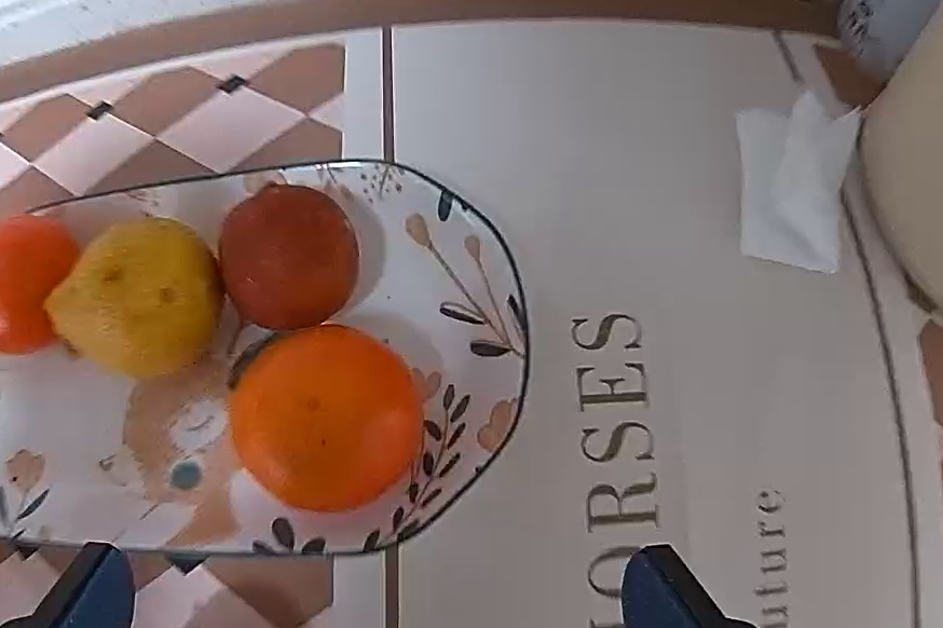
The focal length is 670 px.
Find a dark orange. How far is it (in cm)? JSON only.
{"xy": [323, 411], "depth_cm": 20.9}
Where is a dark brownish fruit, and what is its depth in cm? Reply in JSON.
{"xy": [286, 246], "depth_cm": 23.2}
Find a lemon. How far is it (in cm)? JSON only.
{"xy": [137, 304], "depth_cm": 22.8}
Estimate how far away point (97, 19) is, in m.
0.349
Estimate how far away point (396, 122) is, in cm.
31.2
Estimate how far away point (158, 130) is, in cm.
33.4
